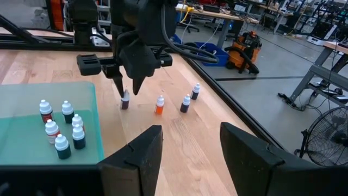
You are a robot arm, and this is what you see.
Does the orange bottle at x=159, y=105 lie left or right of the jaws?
Left.
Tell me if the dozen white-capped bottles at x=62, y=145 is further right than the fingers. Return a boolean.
False
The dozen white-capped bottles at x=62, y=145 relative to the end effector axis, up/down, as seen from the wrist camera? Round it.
0.11 meters down.
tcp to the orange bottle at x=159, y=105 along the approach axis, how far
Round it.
0.28 meters.
